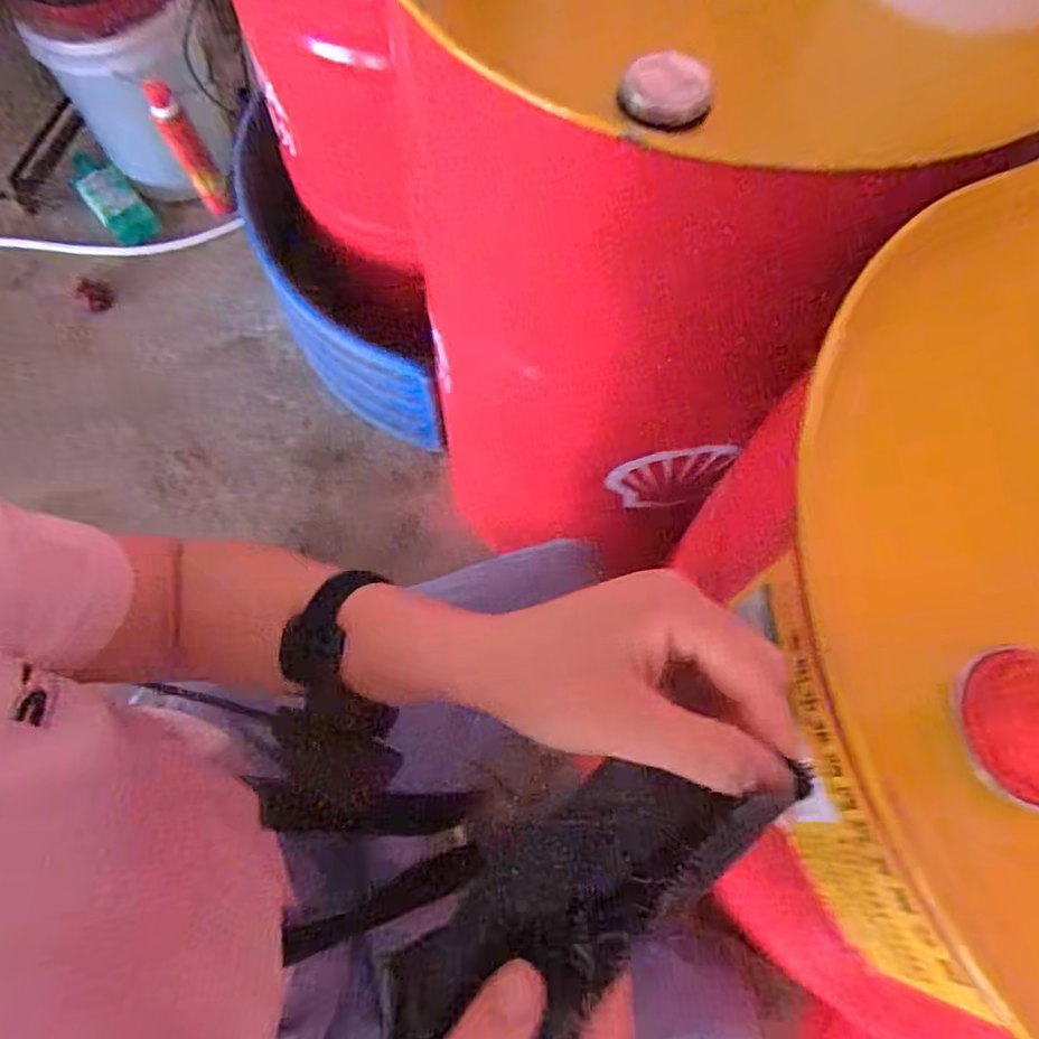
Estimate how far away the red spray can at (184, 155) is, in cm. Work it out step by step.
Opposite edges: (146, 81), (228, 215)
Physical size: about 33.0 cm
Size in the image = sqrt((228 - 146)^2 + (215 - 81)^2) = 157 px
Focal length: about 660 px
Depth = focal length * physical size / size in the image = 660 * 33.0 / 157 = 138.7 cm
